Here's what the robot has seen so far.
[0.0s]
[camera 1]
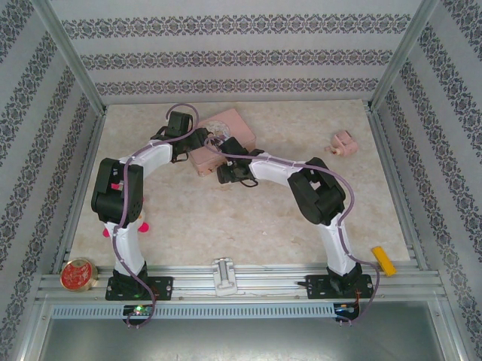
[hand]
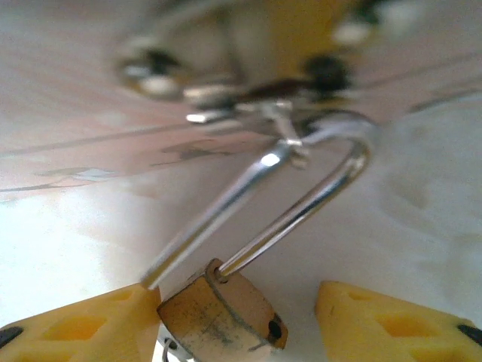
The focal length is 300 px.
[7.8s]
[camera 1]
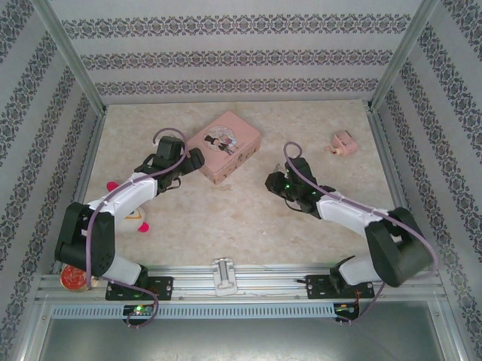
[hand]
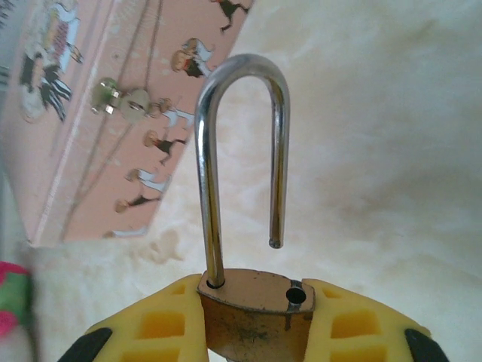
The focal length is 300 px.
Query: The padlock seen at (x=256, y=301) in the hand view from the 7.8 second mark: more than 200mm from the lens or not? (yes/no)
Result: No.
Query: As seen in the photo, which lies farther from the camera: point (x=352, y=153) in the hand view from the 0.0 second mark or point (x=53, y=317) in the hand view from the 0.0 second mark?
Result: Point (x=352, y=153) in the hand view from the 0.0 second mark.
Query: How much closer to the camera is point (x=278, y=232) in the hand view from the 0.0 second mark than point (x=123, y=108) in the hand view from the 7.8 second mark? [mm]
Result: 90mm.
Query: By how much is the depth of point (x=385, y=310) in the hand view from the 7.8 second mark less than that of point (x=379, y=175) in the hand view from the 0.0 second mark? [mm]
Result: 20mm.
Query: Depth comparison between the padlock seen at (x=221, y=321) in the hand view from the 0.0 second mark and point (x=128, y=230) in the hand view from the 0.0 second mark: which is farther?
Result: Point (x=128, y=230) in the hand view from the 0.0 second mark.
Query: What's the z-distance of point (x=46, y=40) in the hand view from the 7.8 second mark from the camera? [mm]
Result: 221mm.
